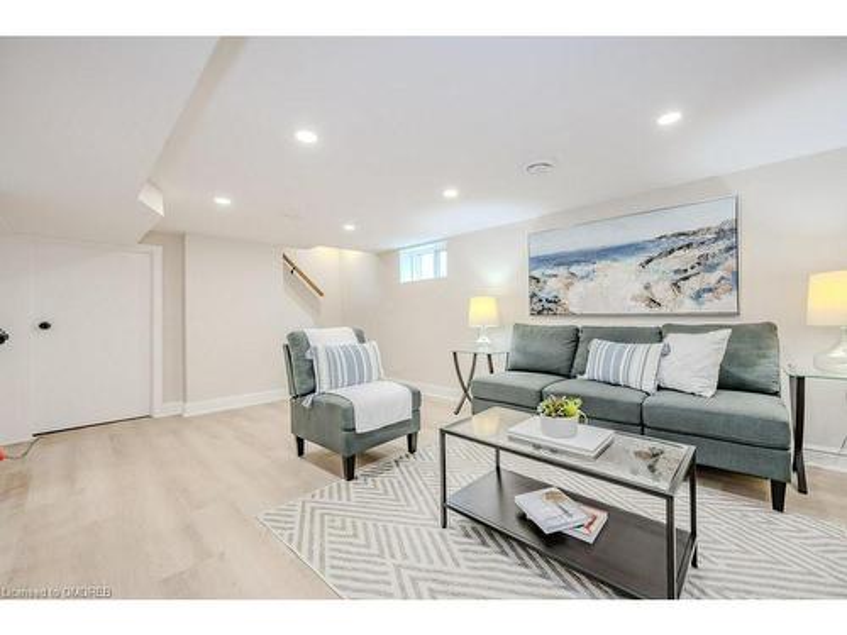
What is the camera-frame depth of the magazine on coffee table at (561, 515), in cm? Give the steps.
Edges: (515, 495), (598, 535)
Physical size across the line of sight ≈ 38.3 cm
Size in pixels = sqrt((598 - 515)^2 + (535 - 495)^2) = 92 px
Focal length ≈ 350 px
Depth = focal length * physical size / size in pixels = 350 * 38.3 / 92 = 145.7 cm
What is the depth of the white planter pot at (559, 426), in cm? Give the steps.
Edges: (540, 426), (578, 428)
Physical size across the line of sight ≈ 17.0 cm
Size in pixels = sqrt((578 - 540)^2 + (428 - 426)^2) = 38 px
Depth = focal length * physical size / size in pixels = 350 * 17.0 / 38 = 156.6 cm
